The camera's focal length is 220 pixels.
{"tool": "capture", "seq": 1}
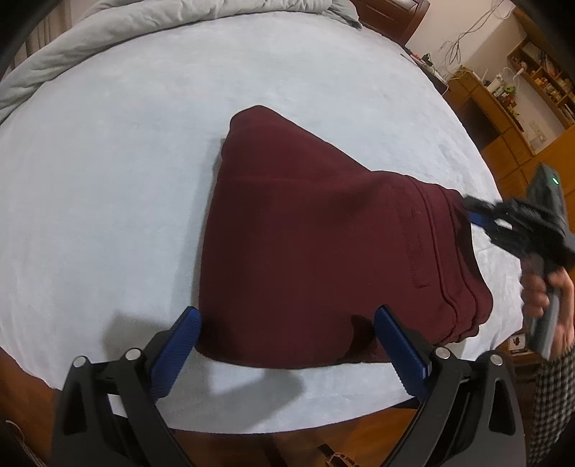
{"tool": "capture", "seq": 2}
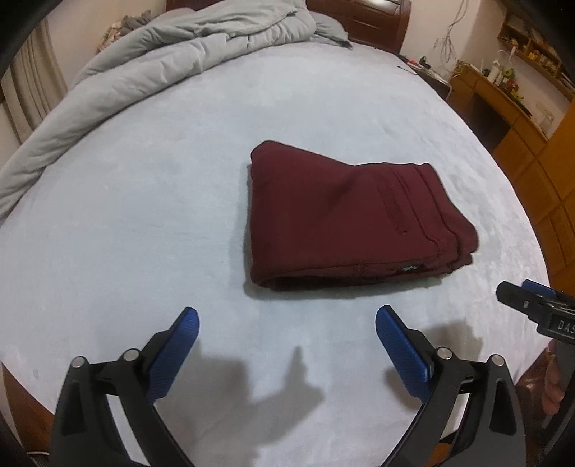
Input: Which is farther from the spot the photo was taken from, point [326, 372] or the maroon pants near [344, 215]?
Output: The maroon pants near [344, 215].
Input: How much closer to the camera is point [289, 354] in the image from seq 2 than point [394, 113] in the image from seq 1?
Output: 19.2 cm.
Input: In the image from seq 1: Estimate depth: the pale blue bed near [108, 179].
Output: 16.7 cm.
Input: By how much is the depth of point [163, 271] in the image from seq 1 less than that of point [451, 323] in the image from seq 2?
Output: 7.0 cm.
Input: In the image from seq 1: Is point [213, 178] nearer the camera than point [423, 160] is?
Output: Yes.
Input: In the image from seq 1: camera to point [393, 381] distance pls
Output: 19.1 cm.
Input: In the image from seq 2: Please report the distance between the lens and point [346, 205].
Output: 25.0 cm.
